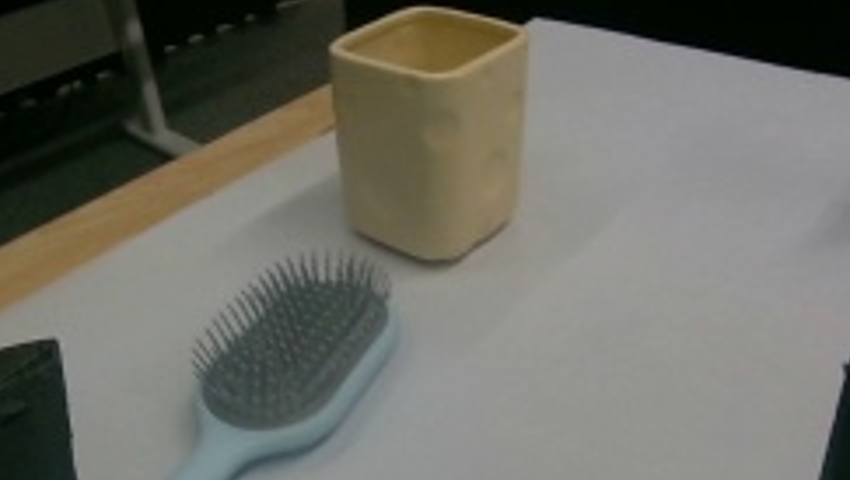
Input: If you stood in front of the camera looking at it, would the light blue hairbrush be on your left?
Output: no
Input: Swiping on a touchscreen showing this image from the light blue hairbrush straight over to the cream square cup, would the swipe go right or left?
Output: right
